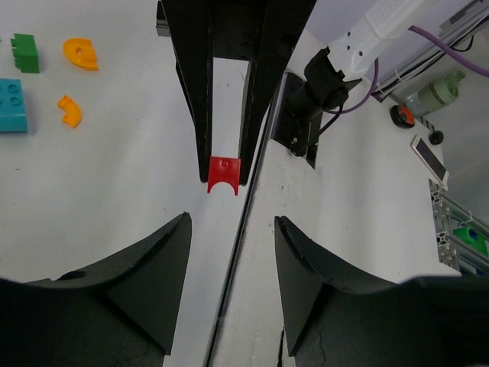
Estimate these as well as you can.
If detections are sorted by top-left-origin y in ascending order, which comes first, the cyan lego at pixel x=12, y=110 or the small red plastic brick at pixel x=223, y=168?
the cyan lego
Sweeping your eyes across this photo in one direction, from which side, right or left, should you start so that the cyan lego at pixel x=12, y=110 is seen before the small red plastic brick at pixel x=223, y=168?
left
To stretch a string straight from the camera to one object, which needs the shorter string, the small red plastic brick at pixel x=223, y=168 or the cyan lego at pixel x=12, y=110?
the small red plastic brick
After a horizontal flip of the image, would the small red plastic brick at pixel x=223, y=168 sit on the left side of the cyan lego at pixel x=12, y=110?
yes
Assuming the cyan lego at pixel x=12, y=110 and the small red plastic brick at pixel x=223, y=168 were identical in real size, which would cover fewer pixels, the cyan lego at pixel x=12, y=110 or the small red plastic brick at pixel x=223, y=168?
the cyan lego
